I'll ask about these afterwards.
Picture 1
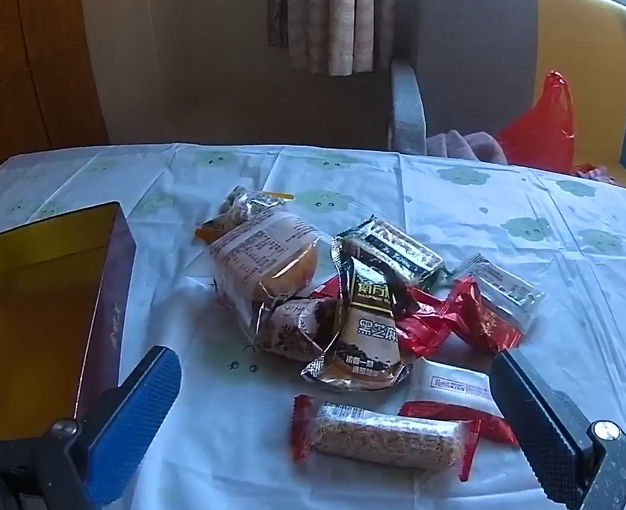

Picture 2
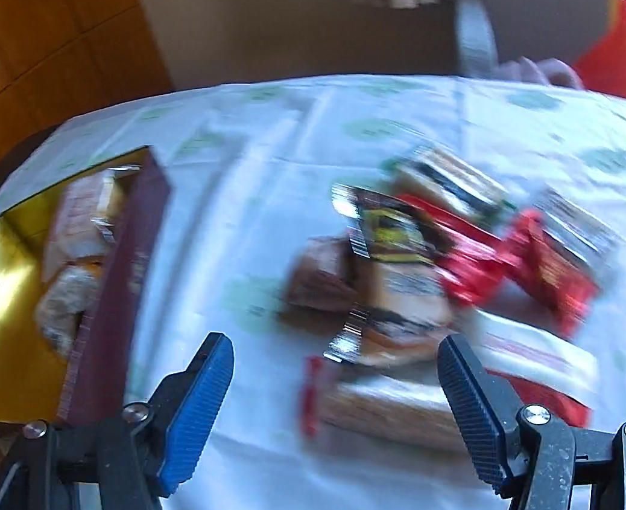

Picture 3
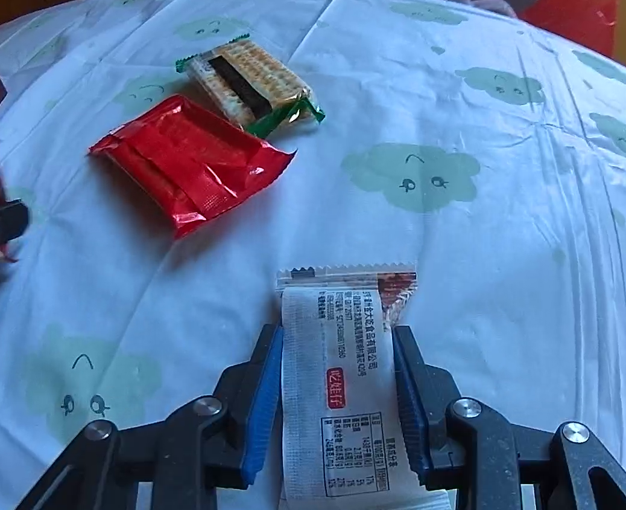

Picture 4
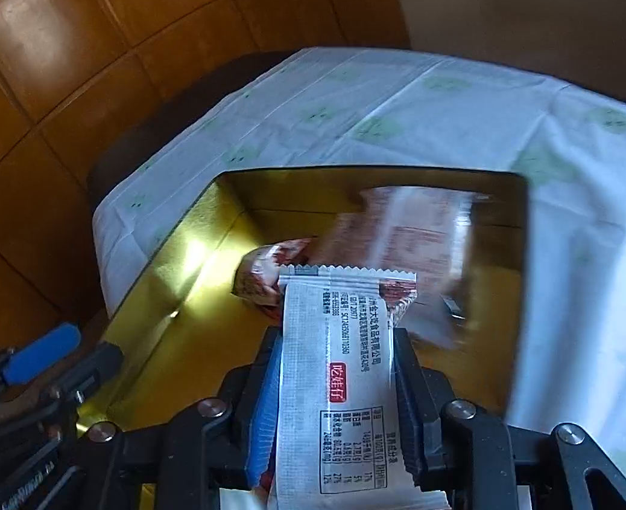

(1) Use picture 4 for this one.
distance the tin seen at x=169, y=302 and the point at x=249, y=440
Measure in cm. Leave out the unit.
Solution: 26.9
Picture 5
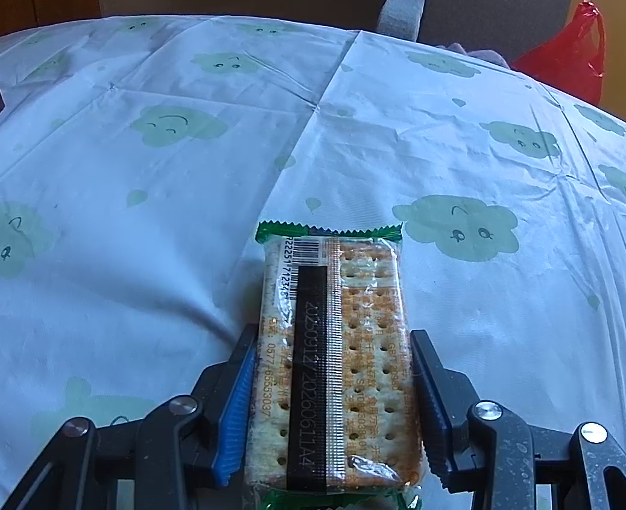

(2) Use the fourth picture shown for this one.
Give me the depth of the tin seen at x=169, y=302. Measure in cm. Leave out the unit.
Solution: 31.4
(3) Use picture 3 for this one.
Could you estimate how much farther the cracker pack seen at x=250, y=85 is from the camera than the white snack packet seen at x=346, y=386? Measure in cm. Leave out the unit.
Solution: 8.1
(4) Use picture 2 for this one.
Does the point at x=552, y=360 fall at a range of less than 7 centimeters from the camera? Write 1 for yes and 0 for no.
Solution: 0
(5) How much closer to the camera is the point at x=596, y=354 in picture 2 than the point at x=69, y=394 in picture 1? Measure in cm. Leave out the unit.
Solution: 7.0
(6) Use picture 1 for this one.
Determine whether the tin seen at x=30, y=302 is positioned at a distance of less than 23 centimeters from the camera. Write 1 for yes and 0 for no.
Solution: 0
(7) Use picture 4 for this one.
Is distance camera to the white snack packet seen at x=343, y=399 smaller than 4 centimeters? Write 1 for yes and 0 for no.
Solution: 0
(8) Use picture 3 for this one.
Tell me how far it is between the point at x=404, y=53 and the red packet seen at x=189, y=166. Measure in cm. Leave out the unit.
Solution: 17.5
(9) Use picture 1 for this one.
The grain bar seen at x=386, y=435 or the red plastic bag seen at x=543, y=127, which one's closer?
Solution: grain bar
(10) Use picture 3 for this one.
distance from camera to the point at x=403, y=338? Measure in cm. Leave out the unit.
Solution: 10.7
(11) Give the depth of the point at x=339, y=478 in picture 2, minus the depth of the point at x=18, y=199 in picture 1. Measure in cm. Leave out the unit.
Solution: -31.8
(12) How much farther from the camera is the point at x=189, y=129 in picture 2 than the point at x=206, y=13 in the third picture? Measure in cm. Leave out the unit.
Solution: 17.1
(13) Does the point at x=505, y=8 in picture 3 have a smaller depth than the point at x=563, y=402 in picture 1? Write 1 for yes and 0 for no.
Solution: 0
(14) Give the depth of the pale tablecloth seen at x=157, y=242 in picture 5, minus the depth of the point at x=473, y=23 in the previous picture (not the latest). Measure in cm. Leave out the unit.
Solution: -105.1
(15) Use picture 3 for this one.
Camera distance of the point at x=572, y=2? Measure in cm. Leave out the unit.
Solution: 36.7
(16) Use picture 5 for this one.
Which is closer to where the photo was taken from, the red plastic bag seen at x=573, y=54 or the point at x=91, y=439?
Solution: point at x=91, y=439
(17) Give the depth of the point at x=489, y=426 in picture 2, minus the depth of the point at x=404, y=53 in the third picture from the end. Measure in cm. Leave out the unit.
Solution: -16.6
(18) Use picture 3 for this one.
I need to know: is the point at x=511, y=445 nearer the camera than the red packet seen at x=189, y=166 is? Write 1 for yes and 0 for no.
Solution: 1
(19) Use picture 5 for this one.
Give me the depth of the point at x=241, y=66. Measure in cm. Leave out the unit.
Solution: 26.7
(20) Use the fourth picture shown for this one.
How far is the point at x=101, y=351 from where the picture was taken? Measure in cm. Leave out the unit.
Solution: 16.7
